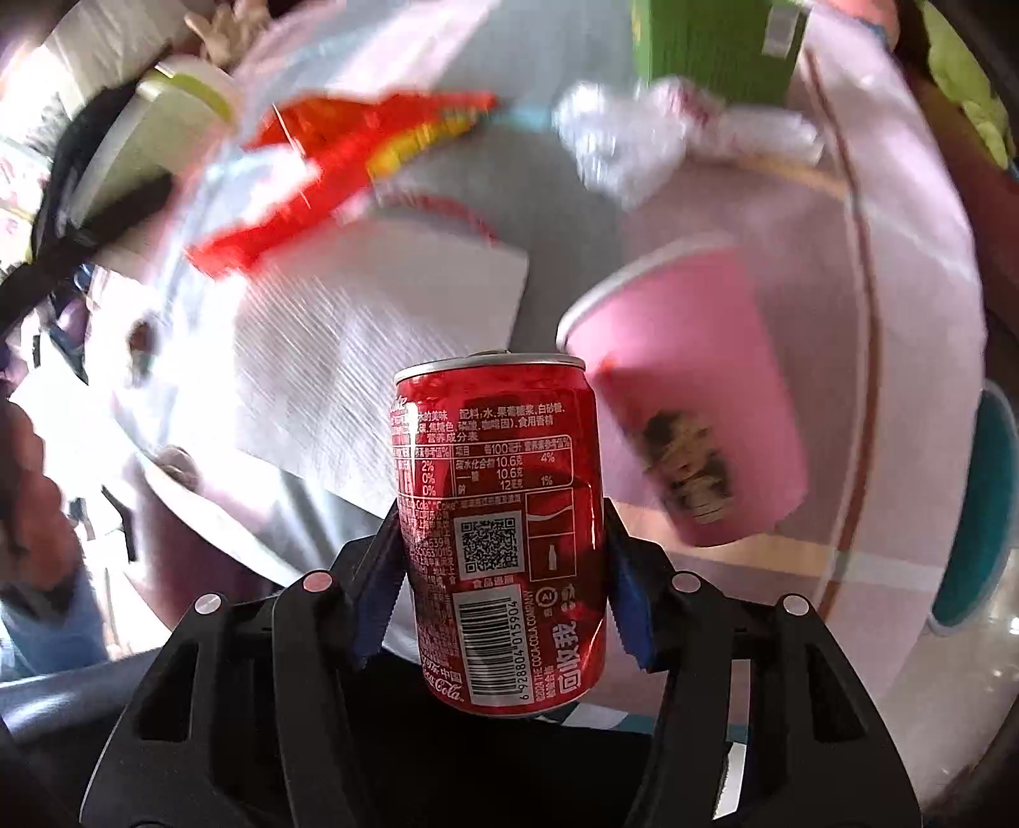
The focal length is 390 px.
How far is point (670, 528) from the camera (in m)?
0.147
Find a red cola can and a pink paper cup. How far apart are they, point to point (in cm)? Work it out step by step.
Red cola can: at (504, 446), depth ≈ 8.4 cm
Pink paper cup: at (688, 395), depth ≈ 10.0 cm
Gap across the image ≈ 5.2 cm
Depth gap = 10.0 − 8.4 = 1.6 cm
Distance = √(gap across the image² + depth gap²) = √(5.2² + 1.6²) = 5.4 cm
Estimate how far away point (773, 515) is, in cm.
9.4
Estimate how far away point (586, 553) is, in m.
0.089
